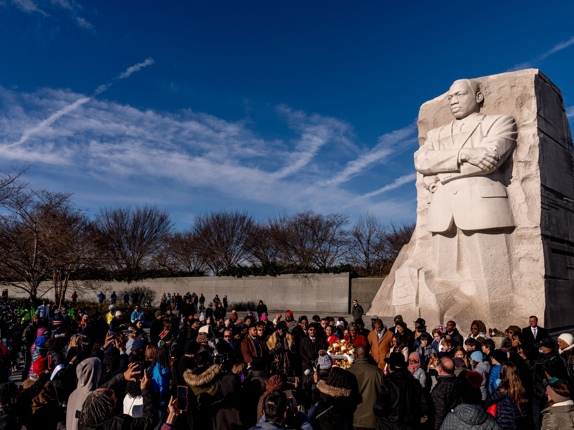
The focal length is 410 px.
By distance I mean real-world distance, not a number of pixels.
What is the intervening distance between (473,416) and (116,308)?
1661 cm

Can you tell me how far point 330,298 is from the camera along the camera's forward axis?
23847 mm

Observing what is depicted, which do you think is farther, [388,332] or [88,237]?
[88,237]

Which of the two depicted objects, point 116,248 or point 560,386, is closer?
point 560,386

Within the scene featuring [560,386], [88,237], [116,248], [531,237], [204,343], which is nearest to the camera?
[560,386]

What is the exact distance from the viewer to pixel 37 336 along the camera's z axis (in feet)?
28.0

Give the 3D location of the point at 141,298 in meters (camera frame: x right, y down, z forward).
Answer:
(-11.17, 6.45, 31.39)

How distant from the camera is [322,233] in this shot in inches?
1501

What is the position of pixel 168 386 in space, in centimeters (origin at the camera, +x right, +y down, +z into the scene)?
(-136, 196, 466)

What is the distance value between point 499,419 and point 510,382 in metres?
0.47

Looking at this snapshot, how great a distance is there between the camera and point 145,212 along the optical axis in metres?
44.0

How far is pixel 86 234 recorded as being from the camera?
25090 millimetres

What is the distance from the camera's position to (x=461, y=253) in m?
9.70

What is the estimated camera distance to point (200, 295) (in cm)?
2825

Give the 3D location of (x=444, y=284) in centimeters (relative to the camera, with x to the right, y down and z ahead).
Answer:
(381, 167, 979)

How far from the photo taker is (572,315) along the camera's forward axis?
960cm

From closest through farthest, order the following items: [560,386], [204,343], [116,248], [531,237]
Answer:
[560,386], [204,343], [531,237], [116,248]

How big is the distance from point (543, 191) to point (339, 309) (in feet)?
51.1

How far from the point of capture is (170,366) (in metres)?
4.78

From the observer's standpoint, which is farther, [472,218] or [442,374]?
[472,218]

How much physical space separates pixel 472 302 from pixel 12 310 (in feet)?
54.0

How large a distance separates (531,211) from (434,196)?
6.87 feet

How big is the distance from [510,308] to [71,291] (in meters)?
32.7
